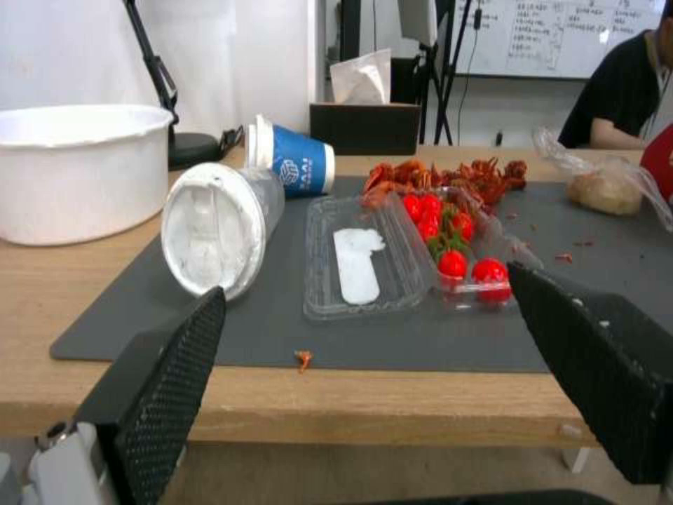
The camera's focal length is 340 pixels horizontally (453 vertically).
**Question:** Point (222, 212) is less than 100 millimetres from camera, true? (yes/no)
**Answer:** No.

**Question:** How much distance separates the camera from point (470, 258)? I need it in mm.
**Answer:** 367 millimetres.

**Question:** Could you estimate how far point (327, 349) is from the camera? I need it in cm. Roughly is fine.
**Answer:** 26 centimetres.

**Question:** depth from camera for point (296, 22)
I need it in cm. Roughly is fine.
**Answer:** 70 centimetres.

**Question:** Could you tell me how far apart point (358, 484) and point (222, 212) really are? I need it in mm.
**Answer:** 944 millimetres.

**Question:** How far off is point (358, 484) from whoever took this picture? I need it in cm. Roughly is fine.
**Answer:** 103 centimetres.

